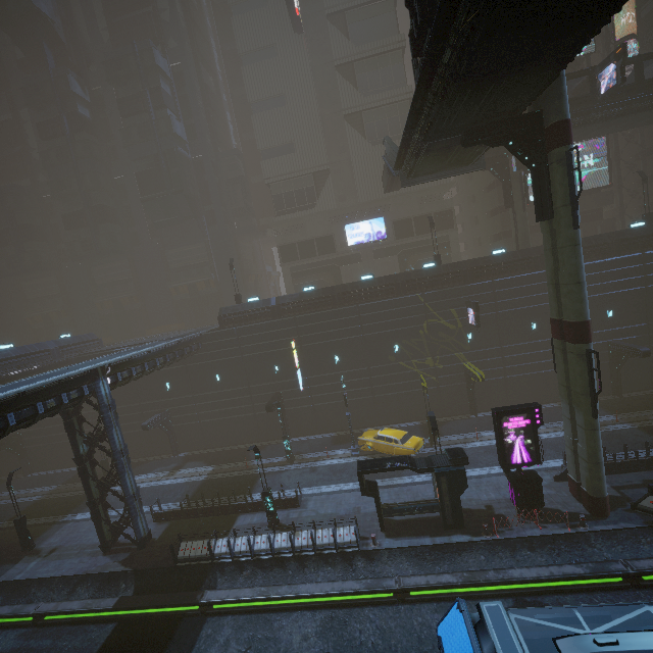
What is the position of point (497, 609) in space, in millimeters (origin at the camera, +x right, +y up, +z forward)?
(4531, -7507, 8656)

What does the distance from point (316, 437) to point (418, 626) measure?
18.5 meters

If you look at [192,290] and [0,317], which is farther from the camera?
[0,317]

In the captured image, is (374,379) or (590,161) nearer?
(374,379)

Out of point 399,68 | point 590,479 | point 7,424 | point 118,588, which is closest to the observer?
point 7,424

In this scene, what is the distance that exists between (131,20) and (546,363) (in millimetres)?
64035

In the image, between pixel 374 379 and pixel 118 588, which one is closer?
pixel 118 588

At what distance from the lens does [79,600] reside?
59.6 feet

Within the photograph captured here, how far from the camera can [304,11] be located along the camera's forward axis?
4109cm

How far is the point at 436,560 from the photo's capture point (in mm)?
16625

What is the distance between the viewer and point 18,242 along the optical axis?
45.9m

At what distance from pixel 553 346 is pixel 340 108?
3932 cm

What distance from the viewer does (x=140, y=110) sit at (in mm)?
41719

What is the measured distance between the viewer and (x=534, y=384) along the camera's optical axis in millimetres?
29656

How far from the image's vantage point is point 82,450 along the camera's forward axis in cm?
2058

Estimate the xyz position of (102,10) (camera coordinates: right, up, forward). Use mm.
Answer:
(-30010, 42314, 43750)

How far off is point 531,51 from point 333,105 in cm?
3776

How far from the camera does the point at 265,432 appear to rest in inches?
1304

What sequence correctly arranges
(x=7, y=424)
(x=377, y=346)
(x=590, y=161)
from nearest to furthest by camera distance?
(x=7, y=424)
(x=377, y=346)
(x=590, y=161)

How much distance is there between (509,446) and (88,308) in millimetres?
56846

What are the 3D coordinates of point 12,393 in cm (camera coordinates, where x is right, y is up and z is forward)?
(-1378, -294, 1434)

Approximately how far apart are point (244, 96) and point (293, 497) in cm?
5100

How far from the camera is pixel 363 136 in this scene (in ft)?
140
